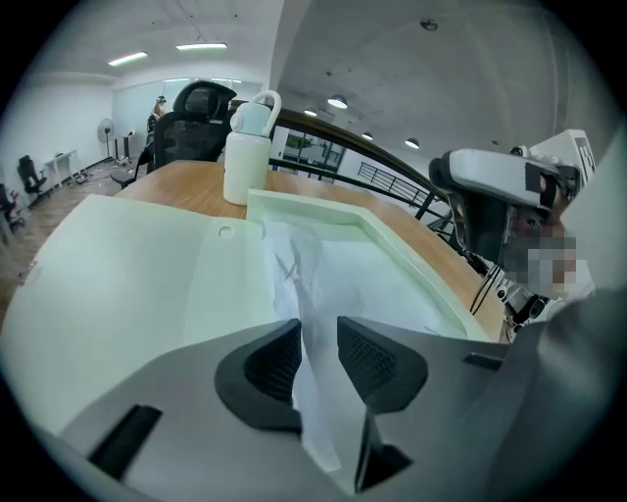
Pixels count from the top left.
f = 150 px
**Question:** How far is the surface at column 271, row 126 from me, looking through this camera? Use a full sentence.
**Answer:** From where the picture was taken, the surface at column 271, row 126 is about 0.202 meters away.

**Question:** How far is the surface at column 220, row 327 from me, looking through this camera? Use a full sentence.
**Answer:** From where the picture was taken, the surface at column 220, row 327 is about 0.101 meters away.

**Question:** How far is the surface at column 217, row 264 from me, looking through this camera? Use a full sentence.
**Answer:** From where the picture was taken, the surface at column 217, row 264 is about 0.147 meters away.

**Question:** How far is the surface at column 258, row 200 from me, looking through this camera? Use a full sentence.
**Answer:** From where the picture was taken, the surface at column 258, row 200 is about 0.203 meters away.

**Question:** How far is the surface at column 380, row 156 from me, looking through this camera? Use a full sentence.
**Answer:** From where the picture was taken, the surface at column 380, row 156 is about 0.709 meters away.

**Question:** How far is the surface at column 313, row 201 from me, looking through this camera? Use a full sentence.
**Answer:** From where the picture was taken, the surface at column 313, row 201 is about 0.238 meters away.

**Question:** Tell me if the surface at column 182, row 184 is nearer to the camera than 0.7 meters.
**Answer:** Yes

**Question:** How far apart, point to point, are the surface at column 271, row 126 and the surface at column 380, row 156? Use a full sentence.
**Answer:** A straight line from the surface at column 271, row 126 to the surface at column 380, row 156 would be 0.744 meters long.

